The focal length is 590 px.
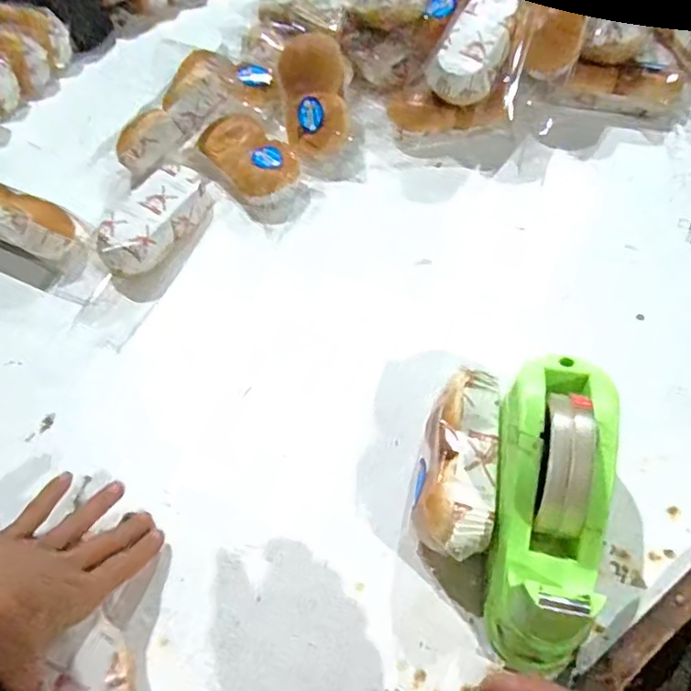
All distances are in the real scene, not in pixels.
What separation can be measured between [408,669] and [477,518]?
0.122 meters

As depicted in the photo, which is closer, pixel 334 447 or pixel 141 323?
pixel 334 447

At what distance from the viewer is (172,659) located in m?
0.437

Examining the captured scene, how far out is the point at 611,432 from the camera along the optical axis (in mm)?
396

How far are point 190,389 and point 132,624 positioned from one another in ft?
0.663

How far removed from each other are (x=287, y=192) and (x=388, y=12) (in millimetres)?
237

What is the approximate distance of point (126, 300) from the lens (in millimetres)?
615

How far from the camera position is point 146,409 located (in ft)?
1.804

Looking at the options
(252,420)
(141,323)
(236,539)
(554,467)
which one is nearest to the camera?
(554,467)

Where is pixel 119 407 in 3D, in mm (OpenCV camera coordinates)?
(-210, 58, 550)

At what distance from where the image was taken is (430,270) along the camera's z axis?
2.008ft

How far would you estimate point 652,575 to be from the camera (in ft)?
1.454

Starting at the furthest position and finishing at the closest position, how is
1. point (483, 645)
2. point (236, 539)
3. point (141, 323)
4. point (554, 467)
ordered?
point (141, 323), point (236, 539), point (483, 645), point (554, 467)

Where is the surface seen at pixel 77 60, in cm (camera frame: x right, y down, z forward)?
(-39.7, -42.3, 87.6)

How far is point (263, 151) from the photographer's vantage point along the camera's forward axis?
64.6 centimetres

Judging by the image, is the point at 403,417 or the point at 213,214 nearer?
the point at 403,417

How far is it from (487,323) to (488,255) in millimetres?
89

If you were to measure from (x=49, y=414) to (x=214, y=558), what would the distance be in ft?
0.701

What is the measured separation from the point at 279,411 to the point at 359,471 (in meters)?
0.092

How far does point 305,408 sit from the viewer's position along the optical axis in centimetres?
53.6

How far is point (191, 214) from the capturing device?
647 mm

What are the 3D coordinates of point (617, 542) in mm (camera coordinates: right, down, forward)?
(212, 154, 461)

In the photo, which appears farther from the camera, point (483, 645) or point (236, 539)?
point (236, 539)
